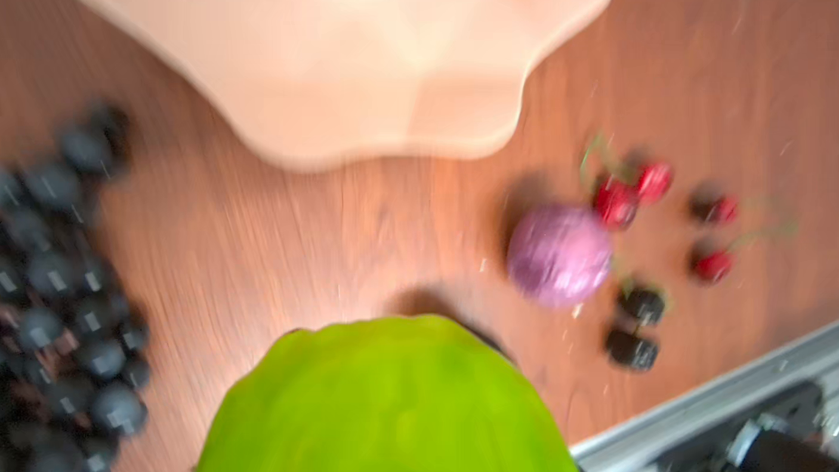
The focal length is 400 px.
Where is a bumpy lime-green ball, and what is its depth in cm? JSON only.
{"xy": [387, 463], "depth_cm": 5.9}
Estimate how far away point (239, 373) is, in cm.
24.1
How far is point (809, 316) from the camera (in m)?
0.401
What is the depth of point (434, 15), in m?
0.230
